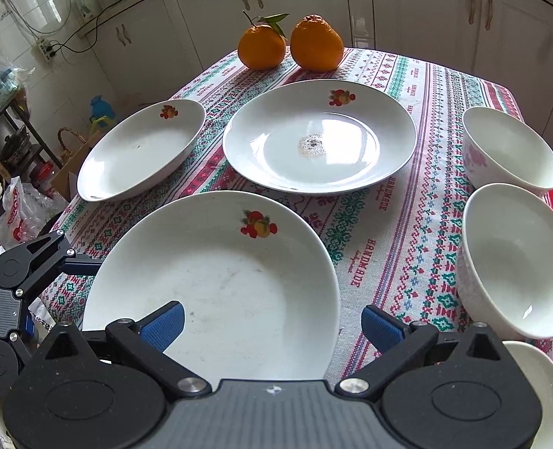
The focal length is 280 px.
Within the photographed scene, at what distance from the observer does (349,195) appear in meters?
0.23

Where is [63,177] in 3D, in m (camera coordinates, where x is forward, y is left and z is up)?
(0.843, 0.846, 0.204)

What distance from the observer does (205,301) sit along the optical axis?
184 millimetres

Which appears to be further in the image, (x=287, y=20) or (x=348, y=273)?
(x=287, y=20)

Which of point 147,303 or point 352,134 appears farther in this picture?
point 352,134

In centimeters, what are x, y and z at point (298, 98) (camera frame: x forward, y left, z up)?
(29.5, -2.5, 14.7)

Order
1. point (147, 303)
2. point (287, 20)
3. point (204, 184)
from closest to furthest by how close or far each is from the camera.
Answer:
point (147, 303)
point (204, 184)
point (287, 20)

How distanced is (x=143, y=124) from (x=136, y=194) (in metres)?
0.15

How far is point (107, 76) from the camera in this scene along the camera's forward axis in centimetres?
141.3

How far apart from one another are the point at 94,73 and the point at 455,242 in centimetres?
202.7

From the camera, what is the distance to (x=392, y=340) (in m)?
0.09

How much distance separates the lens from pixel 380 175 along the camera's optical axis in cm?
20.7

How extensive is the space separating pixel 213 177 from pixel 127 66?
1636mm

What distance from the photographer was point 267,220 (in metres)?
0.19

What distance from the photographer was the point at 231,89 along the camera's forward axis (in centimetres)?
38.3

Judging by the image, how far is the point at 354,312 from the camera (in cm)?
16.7

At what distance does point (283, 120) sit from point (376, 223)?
0.534 feet

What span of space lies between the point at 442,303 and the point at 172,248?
0.21 meters

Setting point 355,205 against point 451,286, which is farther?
point 355,205

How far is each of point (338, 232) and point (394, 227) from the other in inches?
1.75

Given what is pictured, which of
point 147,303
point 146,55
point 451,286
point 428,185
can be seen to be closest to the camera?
point 451,286

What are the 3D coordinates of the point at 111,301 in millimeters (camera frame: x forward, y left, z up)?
(179, 128, -58)

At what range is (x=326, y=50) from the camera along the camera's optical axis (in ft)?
1.09
